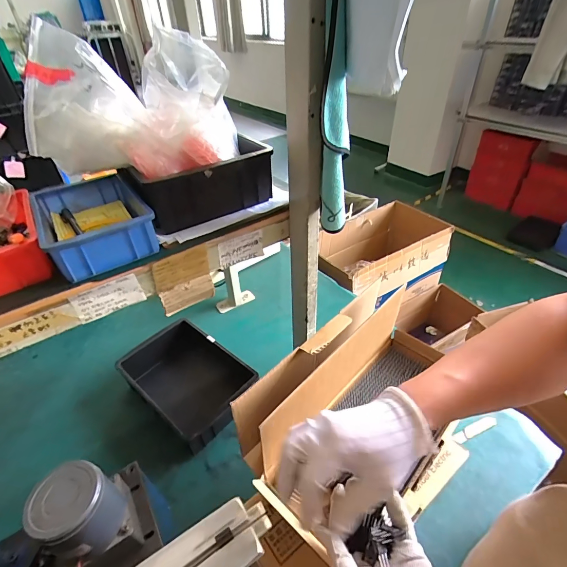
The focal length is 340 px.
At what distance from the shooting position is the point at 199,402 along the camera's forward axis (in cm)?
82.4

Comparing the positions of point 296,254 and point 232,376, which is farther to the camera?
point 232,376

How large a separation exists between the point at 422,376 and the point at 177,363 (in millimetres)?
648

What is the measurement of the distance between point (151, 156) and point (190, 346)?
53.2 centimetres

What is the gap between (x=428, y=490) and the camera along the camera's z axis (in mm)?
484

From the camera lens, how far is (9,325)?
0.403 meters

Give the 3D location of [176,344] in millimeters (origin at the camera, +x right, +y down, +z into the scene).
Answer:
(-272, 155, 856)

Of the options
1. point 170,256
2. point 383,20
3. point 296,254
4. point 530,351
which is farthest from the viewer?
point 296,254

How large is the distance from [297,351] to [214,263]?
190 mm

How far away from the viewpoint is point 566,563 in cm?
26.1

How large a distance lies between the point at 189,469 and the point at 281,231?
517 millimetres

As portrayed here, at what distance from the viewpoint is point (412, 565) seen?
1.094 feet

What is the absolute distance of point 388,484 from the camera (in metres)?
0.298

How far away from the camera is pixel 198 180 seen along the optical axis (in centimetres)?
47.4

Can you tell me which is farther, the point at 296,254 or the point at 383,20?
the point at 296,254

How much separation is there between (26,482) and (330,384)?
683 millimetres

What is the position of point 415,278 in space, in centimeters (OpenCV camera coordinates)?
(64.0, -2.6, 163.7)

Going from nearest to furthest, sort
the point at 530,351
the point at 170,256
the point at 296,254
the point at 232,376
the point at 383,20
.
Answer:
1. the point at 383,20
2. the point at 530,351
3. the point at 170,256
4. the point at 296,254
5. the point at 232,376

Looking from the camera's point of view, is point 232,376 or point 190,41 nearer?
point 190,41

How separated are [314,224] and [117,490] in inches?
17.91

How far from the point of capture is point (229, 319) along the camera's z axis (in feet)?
3.228

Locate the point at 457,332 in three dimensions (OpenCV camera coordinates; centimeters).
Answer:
(79.1, 22.1, 153.3)

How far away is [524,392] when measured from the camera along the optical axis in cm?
35.2
